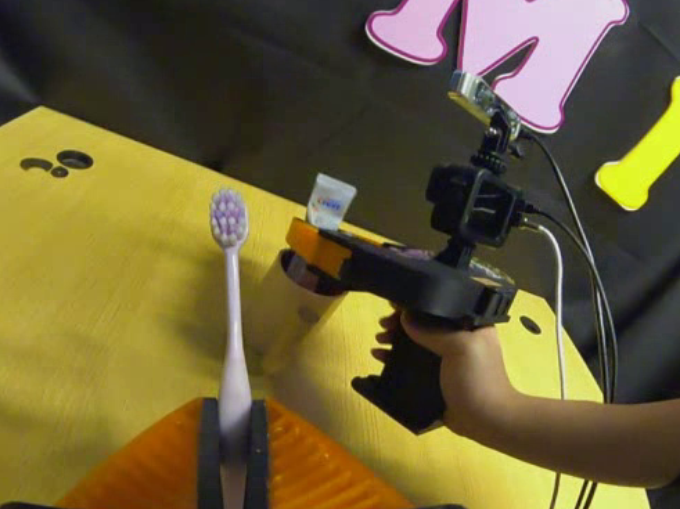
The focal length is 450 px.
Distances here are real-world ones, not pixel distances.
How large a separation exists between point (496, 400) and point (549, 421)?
0.140ft

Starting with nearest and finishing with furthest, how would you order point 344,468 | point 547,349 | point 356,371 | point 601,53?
point 344,468 < point 356,371 < point 601,53 < point 547,349

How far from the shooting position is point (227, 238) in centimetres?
15.8

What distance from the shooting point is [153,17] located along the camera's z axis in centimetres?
45.6

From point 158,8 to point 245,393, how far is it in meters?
0.546

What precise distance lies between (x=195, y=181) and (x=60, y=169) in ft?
0.690

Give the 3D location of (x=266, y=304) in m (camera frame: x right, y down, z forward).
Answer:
(-0.063, 0.051, 0.382)

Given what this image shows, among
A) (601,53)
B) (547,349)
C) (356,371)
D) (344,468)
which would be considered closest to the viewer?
(344,468)

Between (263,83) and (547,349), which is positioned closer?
(263,83)

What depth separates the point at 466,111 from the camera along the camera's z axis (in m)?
0.595

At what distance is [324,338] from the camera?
1.615 ft

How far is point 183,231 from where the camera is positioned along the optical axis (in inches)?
20.41

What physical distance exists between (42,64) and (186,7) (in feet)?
0.784

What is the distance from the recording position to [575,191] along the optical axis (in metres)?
0.709

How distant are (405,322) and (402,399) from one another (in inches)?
2.47

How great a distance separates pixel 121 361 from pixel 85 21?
495 millimetres

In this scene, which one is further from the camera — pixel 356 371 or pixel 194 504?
pixel 356 371

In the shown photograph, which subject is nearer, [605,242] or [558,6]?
[558,6]

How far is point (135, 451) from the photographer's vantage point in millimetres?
100

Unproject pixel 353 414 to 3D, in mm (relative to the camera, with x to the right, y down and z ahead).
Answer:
(20, 179, 415)

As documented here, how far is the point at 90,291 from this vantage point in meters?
0.363

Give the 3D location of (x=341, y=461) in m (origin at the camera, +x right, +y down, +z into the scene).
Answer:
(0.003, 0.064, 0.109)

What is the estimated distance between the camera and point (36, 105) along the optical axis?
0.530 metres
